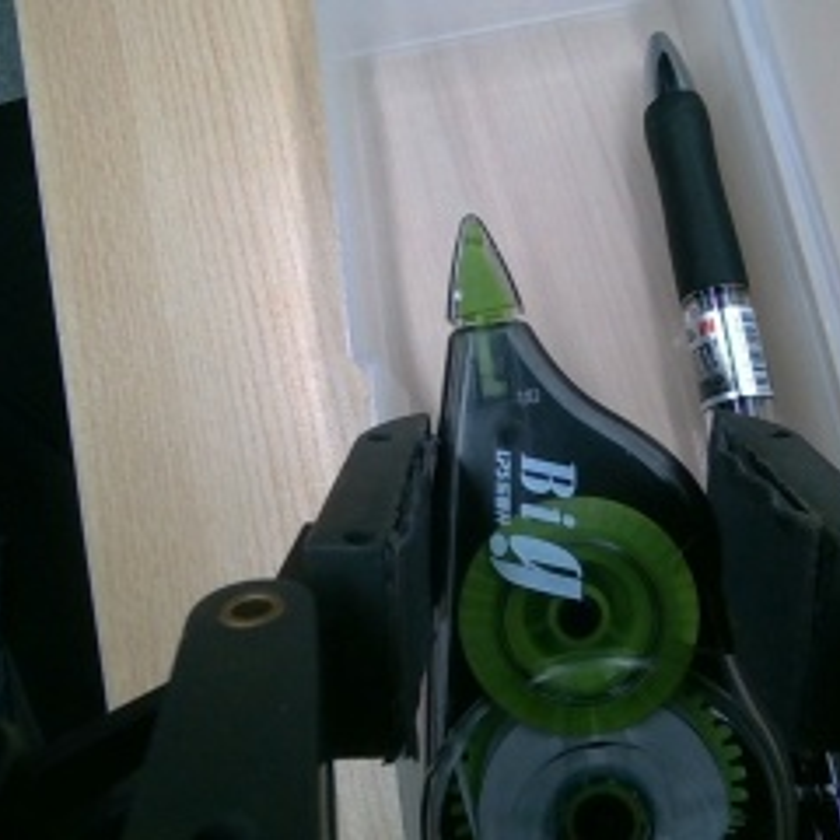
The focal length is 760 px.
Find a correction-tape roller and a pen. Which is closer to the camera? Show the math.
Correction-tape roller: pixel (561, 579), depth ≈ 8.7 cm
Pen: pixel (701, 229), depth ≈ 13.0 cm
Compare the depths: 8.7 < 13.0
Answer: correction-tape roller
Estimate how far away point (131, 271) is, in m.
0.15
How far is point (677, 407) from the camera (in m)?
0.13
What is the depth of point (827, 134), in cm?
14.3
